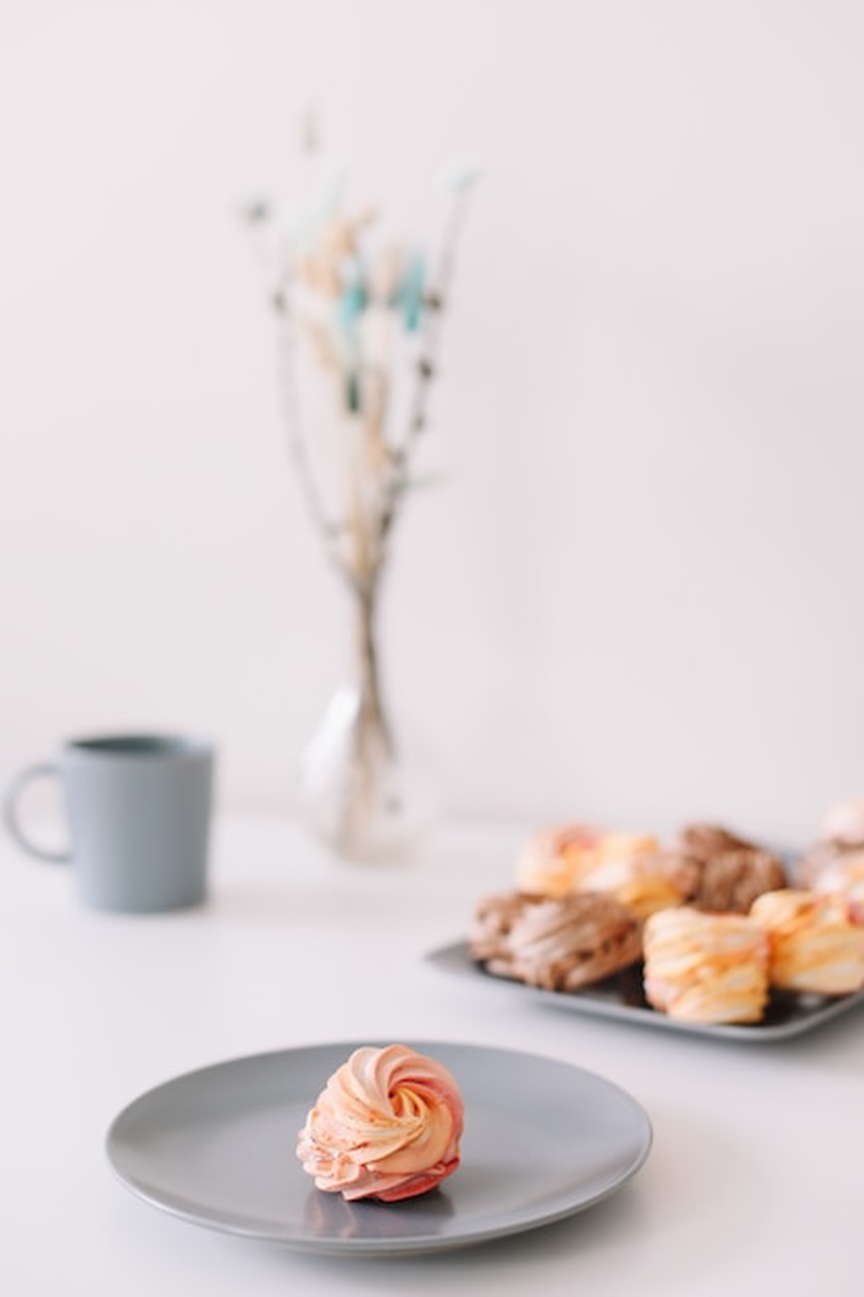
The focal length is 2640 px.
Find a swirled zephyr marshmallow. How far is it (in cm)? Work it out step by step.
Position in the image: (384, 1126)
Edges: (311, 1175), (454, 1080)
Size in the image = √((454 - 311)² + (1175 - 1080)²) = 172 px
Real size ≈ 6.2 cm
Distance = focal length × real size / size in the image = 2640 × 6.2 / 172 = 95.2 cm
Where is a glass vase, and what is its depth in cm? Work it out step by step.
Position in the image: (365, 763)
Edges: (355, 591), (371, 860)
Size in the image = √((371 - 355)² + (860 - 591)²) = 269 px
Real size ≈ 16.0 cm
Distance = focal length × real size / size in the image = 2640 × 16.0 / 269 = 157.0 cm
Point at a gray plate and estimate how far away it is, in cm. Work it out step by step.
Position in the image: (278, 1202)
Edges: (108, 1157), (647, 1148)
Size in the image = √((647 - 108)² + (1157 - 1148)²) = 539 px
Real size ≈ 20.2 cm
Distance = focal length × real size / size in the image = 2640 × 20.2 / 539 = 98.9 cm
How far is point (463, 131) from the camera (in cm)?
171.6
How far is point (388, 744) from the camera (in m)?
1.571
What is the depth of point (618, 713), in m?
1.718
